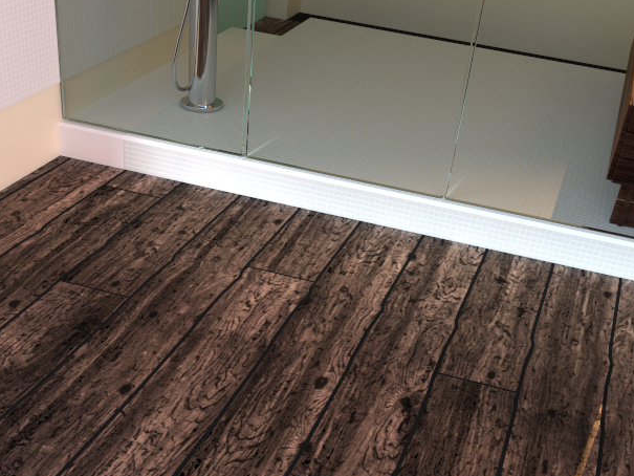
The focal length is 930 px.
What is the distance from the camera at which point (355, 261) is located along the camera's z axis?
281cm

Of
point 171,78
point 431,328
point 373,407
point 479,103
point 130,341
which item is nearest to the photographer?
point 373,407

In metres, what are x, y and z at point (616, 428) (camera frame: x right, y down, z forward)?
(0.72, 0.46, 2.18)

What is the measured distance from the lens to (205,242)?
2835mm

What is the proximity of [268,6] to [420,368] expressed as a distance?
121 cm

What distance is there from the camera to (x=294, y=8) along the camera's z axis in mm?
2813

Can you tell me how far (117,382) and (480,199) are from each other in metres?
1.29

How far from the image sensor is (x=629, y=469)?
6.74 feet

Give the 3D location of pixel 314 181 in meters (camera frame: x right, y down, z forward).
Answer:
(-0.01, -0.18, 3.04)

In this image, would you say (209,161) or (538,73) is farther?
(209,161)

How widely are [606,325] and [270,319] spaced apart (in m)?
0.95

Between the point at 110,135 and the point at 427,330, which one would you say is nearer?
the point at 427,330

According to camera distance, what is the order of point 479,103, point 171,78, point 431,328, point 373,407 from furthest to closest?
point 171,78 > point 479,103 > point 431,328 > point 373,407

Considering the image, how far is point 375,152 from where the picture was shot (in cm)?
294

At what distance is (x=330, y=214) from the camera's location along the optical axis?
308 cm

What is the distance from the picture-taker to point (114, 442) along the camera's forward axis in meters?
2.01

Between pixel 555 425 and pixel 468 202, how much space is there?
36.8 inches

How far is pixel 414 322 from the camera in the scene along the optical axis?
8.30ft

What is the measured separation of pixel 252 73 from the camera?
296cm

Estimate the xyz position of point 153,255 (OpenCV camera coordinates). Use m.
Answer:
(-0.48, 0.05, 2.74)

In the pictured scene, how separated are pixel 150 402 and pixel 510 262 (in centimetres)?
127

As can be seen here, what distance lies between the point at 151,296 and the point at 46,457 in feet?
2.19

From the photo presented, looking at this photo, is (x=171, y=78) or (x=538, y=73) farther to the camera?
(x=171, y=78)
